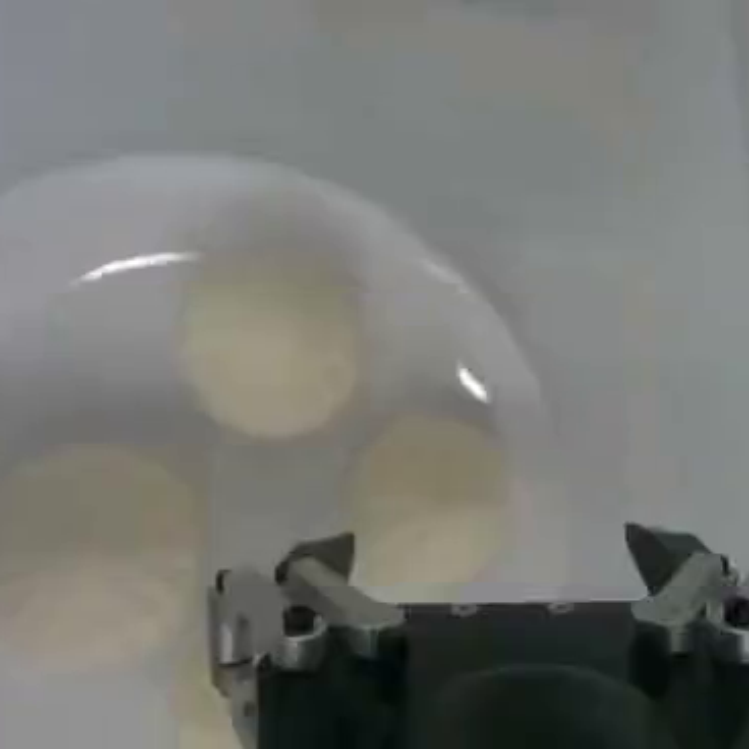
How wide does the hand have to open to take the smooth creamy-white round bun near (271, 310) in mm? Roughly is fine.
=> 79 mm
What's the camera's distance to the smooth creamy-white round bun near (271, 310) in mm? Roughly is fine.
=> 298 mm
